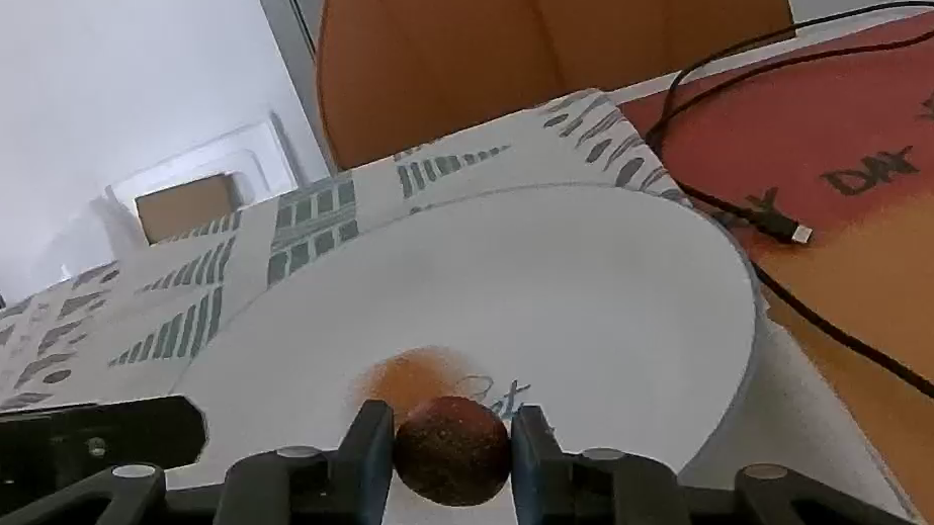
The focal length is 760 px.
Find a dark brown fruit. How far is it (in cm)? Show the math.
Location: (448, 445)
Edges: (446, 505), (458, 398)
Apparent span = √((458 − 446)² + (505 − 398)²) = 108 px
Real span ≈ 1.8 cm
Distance from the camera = focal length × real span ÷ apparent span = 760 × 1.8 ÷ 108 = 12.7 cm
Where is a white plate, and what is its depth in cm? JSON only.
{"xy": [606, 303], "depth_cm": 27.0}
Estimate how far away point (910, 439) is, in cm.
18.8
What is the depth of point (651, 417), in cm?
20.6
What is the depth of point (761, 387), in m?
0.214
